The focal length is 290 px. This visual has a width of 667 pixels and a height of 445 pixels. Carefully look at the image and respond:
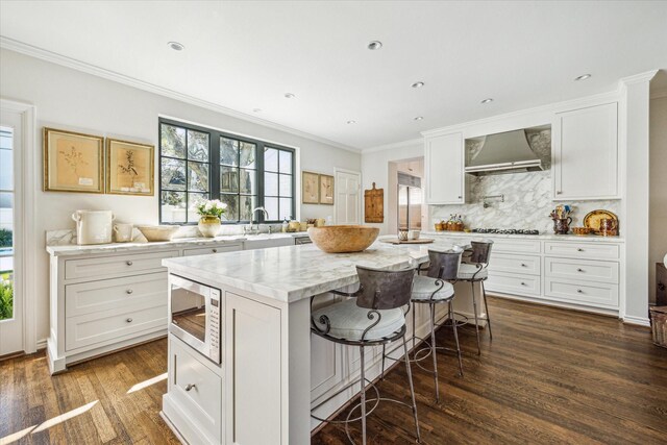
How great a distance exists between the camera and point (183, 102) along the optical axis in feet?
11.6

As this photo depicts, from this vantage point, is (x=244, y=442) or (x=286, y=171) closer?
(x=244, y=442)

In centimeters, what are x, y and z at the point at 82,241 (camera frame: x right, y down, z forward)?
(-219, 16, 252)

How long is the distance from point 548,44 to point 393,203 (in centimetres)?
389

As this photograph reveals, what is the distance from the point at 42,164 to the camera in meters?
2.49

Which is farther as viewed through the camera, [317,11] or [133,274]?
[133,274]

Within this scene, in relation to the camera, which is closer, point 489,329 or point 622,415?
point 622,415

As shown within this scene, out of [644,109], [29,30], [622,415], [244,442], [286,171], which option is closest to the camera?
[244,442]

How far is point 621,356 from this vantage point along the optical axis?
2.32 metres

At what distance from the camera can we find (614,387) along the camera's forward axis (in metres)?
1.90

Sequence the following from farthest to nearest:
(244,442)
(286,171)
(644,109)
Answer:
(286,171), (644,109), (244,442)

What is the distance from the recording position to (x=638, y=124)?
3.05 metres

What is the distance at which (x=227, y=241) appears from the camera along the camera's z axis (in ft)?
10.4

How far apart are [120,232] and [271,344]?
2.54 meters

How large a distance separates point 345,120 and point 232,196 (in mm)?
2026

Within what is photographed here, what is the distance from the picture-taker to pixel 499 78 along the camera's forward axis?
3.07m

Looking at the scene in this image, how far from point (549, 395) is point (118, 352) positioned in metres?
3.28

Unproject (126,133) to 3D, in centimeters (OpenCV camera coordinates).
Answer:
(-216, -92, 300)

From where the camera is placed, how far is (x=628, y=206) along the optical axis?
3094 millimetres

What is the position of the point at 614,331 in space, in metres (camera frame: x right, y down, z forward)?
(2.78, 1.08, 2.84)

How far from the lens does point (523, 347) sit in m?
2.50

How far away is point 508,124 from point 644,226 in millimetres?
2011

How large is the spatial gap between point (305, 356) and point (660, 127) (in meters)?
4.95
